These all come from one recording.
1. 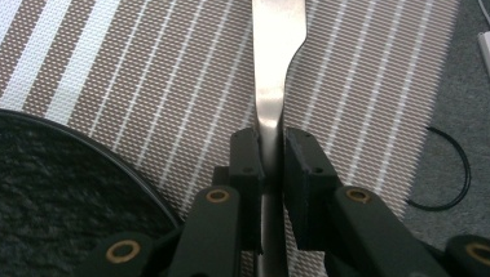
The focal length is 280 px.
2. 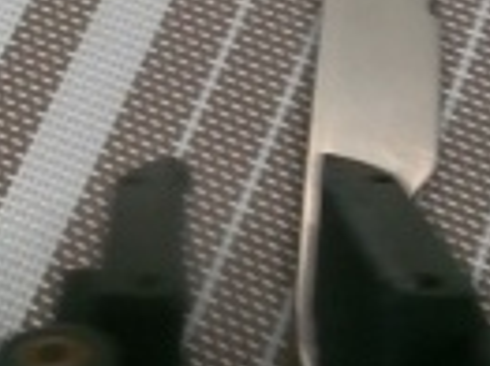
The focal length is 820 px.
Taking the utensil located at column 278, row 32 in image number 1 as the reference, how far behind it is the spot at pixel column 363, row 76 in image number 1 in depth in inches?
1.3 inches
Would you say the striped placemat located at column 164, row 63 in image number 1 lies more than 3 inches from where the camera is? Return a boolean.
true
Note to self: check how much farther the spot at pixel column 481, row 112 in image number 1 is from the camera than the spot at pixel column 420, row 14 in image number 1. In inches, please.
15.1 inches
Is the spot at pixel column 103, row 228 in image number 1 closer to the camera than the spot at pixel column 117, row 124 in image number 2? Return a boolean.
true
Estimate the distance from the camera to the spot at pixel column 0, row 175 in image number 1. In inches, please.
4.1 inches
